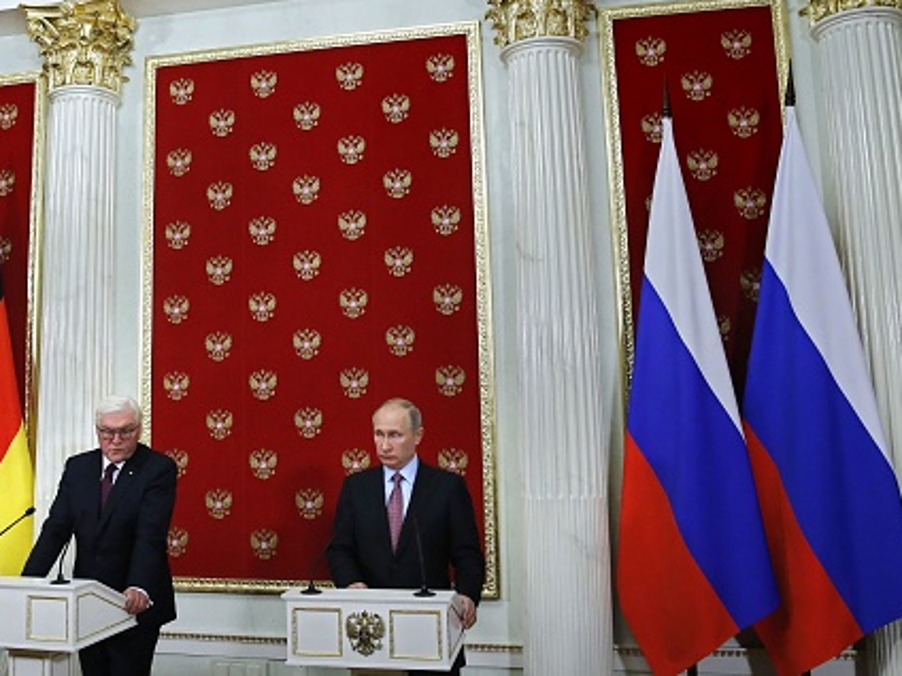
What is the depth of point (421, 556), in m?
3.821
